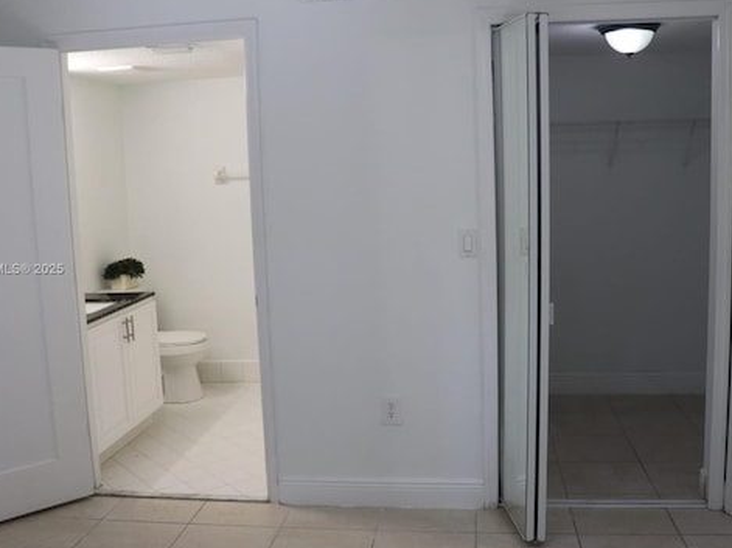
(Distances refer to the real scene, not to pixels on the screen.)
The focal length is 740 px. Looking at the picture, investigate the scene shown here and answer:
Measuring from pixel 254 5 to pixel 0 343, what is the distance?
1737 millimetres

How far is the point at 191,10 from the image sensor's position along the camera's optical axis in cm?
303

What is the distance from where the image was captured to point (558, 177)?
15.1 ft

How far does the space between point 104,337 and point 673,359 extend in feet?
11.0

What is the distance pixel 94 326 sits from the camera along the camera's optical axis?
3619mm

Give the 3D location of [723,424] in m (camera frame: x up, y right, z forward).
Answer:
(-0.60, 1.43, 2.98)

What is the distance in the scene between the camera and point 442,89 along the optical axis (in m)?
2.95

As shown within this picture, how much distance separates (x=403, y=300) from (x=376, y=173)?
0.53 metres

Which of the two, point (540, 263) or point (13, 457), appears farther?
point (13, 457)

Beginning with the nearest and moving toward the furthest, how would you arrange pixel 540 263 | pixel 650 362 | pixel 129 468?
1. pixel 540 263
2. pixel 129 468
3. pixel 650 362

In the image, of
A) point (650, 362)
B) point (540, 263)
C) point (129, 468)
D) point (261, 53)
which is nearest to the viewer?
point (540, 263)

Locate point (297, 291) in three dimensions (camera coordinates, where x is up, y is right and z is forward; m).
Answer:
(-0.07, -0.29, 3.12)

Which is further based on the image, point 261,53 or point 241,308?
point 241,308

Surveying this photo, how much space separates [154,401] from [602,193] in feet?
9.72

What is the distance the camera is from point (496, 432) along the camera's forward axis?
3.08 metres

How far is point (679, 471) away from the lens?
3.44 metres

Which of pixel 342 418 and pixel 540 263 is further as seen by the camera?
pixel 342 418

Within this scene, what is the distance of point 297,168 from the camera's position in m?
3.05

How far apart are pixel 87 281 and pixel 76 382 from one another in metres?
1.59

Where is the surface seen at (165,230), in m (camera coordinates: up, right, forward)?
(0.30, -1.40, 5.17)

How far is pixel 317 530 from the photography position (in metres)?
3.00

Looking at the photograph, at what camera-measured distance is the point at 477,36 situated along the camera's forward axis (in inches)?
114

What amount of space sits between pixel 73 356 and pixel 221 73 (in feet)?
7.60
